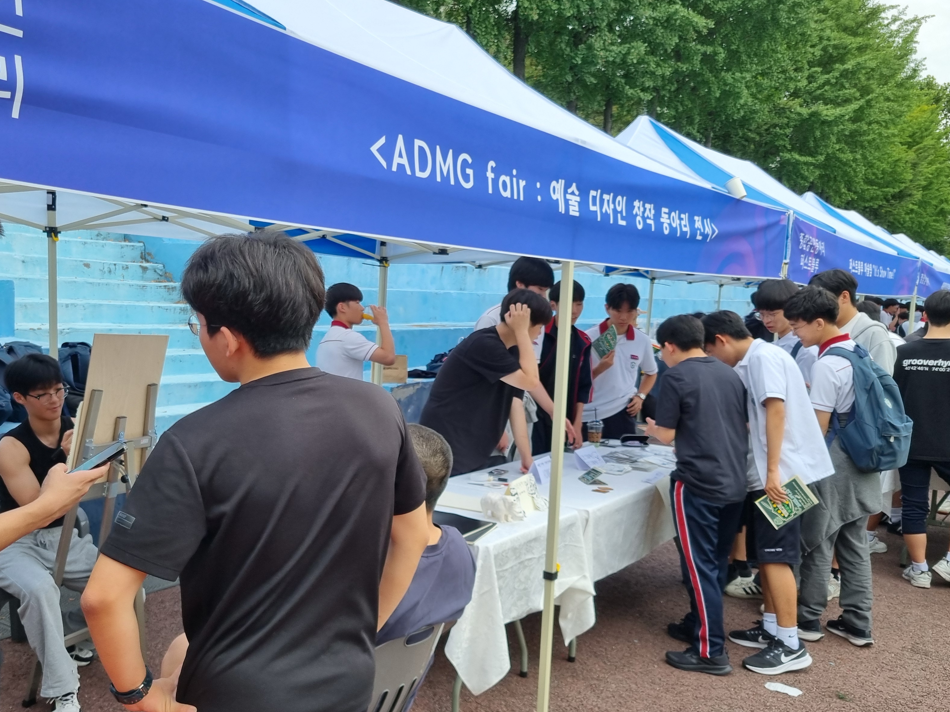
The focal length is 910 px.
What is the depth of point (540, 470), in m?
4.14
